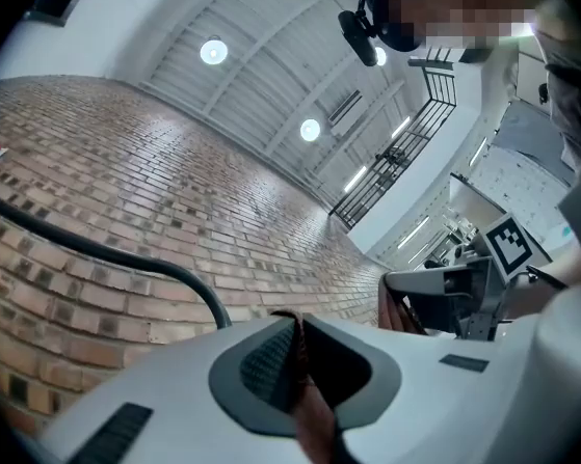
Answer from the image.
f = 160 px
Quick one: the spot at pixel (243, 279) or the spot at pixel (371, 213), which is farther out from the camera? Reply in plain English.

My answer is the spot at pixel (371, 213).

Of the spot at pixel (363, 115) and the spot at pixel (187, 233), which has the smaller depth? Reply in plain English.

The spot at pixel (187, 233) is closer.

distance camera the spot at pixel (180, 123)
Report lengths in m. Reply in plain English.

That's 1.69 meters.

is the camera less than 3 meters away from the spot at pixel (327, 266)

Yes

